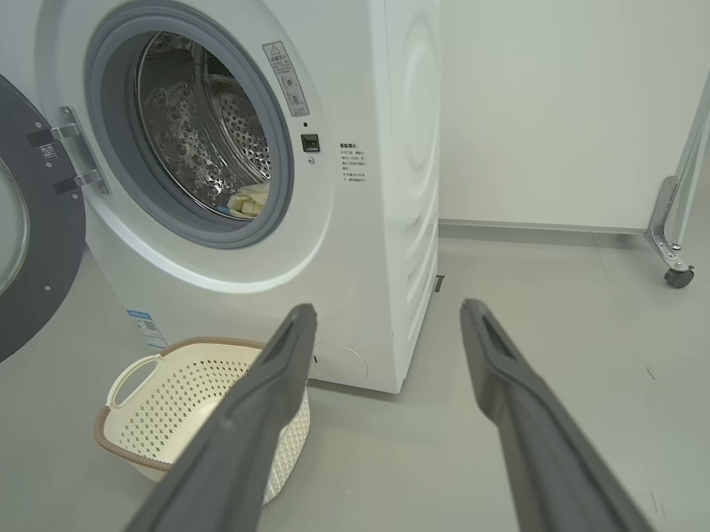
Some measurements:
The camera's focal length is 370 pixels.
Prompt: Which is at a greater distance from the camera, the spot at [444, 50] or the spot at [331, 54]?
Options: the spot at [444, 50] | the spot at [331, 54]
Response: the spot at [444, 50]

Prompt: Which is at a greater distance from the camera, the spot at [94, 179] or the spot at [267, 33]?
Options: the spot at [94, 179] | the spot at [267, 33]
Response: the spot at [94, 179]

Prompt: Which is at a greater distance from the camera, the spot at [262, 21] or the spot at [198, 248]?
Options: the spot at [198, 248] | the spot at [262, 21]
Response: the spot at [198, 248]

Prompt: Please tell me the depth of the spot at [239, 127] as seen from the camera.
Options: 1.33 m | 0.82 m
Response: 0.82 m

